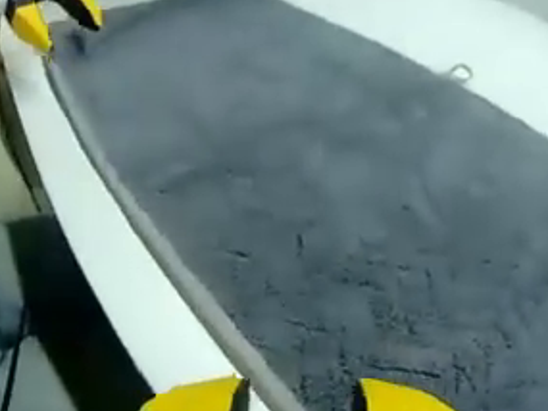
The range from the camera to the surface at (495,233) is 215mm.
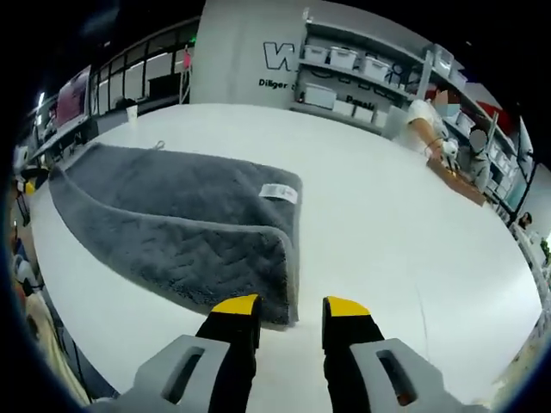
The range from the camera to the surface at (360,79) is 1887mm.
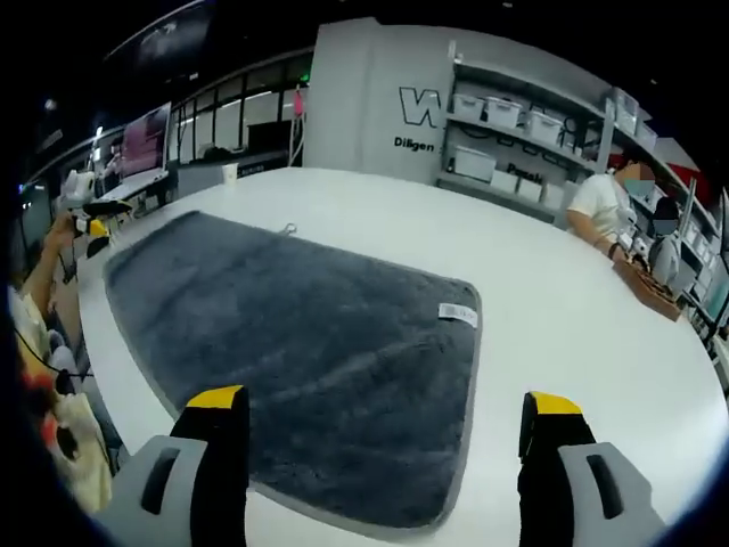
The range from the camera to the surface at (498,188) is 1887mm.
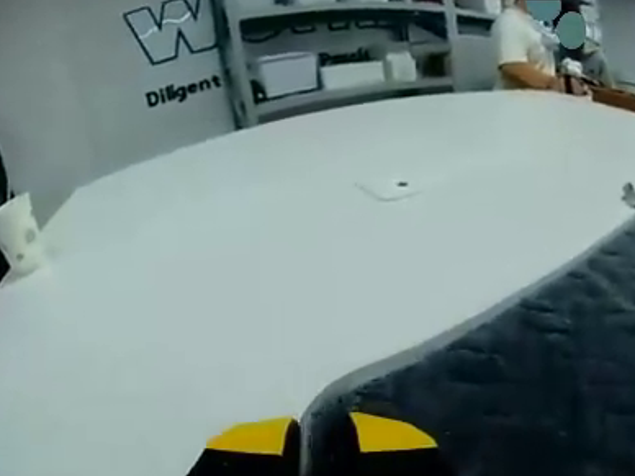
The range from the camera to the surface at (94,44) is 1696mm.
